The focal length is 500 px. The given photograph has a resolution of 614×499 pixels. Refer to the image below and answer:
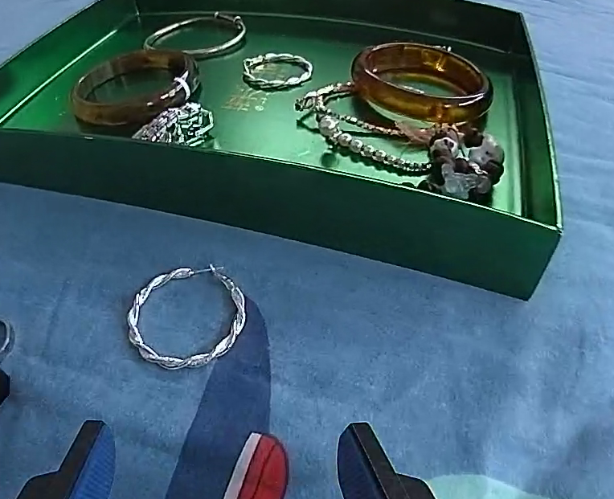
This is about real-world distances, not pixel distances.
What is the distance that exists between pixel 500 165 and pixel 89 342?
0.176 m

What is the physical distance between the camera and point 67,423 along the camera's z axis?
137 millimetres

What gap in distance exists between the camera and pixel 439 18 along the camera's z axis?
30.7 cm

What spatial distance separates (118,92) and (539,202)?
0.232 metres

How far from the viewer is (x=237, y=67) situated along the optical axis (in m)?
0.285

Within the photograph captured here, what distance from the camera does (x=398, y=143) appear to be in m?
0.229

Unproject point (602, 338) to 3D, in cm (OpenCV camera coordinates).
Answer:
(11.0, 2.9, 15.7)

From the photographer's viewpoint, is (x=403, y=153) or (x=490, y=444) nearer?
(x=490, y=444)

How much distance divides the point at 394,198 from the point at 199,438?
9.6 centimetres

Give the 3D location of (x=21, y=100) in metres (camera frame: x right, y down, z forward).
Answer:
(-0.178, -0.101, 0.271)

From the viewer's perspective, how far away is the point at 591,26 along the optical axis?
394 mm

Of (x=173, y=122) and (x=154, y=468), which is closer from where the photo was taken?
(x=154, y=468)

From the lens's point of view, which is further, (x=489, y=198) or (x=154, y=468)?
(x=489, y=198)

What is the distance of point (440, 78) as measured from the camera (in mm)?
266

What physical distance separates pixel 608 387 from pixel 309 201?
125mm

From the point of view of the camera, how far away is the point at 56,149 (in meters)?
0.191

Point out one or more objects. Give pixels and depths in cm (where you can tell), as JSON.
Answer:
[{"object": "green tray", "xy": [295, 224], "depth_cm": 18.1}, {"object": "twisted silver hoop", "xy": [188, 329]}]

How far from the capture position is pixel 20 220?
201mm
